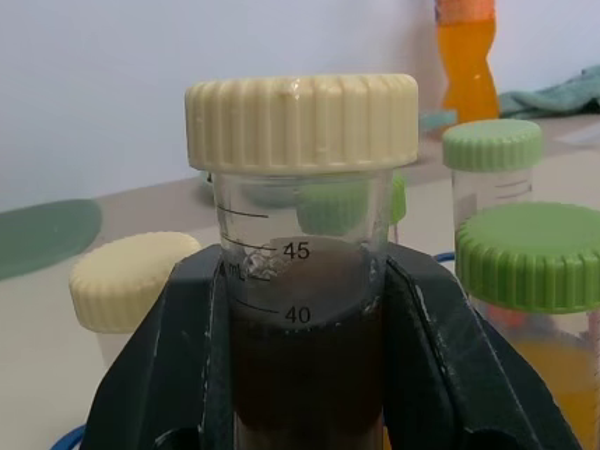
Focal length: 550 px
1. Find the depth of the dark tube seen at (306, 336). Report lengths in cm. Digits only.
7.9
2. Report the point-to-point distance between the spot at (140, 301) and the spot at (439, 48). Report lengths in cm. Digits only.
56.9
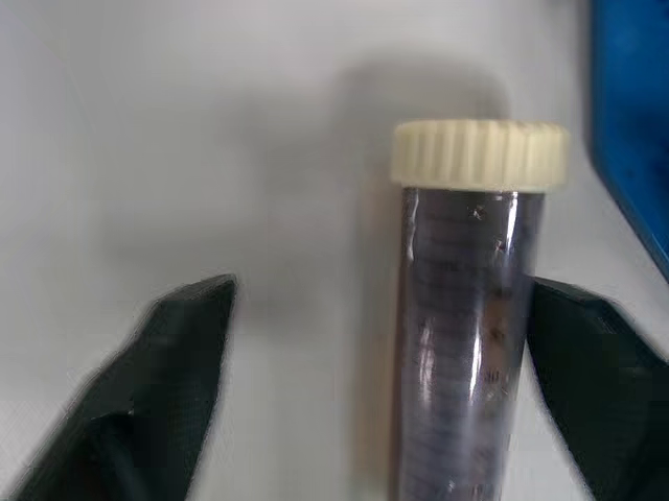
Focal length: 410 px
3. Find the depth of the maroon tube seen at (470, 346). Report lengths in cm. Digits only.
8.0
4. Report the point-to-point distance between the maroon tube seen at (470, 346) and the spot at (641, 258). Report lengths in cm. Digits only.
5.8
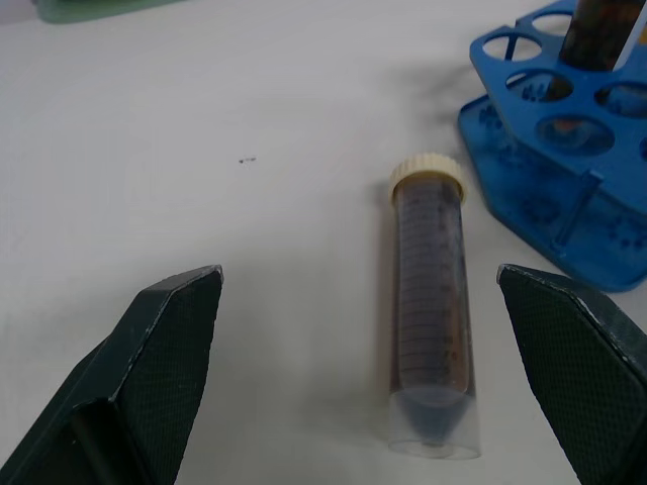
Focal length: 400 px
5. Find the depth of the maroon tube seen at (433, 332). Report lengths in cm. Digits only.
12.9
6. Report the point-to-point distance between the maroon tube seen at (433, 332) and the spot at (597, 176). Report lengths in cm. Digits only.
7.9
